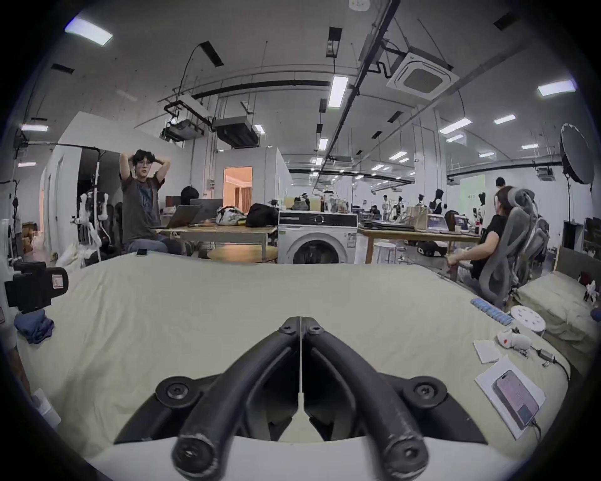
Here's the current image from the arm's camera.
Question: is the spot at pixel 290,311 more distant from the lens than the spot at pixel 234,283
(yes/no)
Answer: No

Question: Depth reading at the spot at pixel 171,197?
Answer: 4.14 metres

Question: Distance of the spot at pixel 394,212 from the lens?
Answer: 5.96 metres

Question: i need the depth for the spot at pixel 273,171
Answer: 5.96 metres

Question: Of the spot at pixel 380,115 and the spot at pixel 313,280, which is a longer way from the camera?
Answer: The spot at pixel 380,115

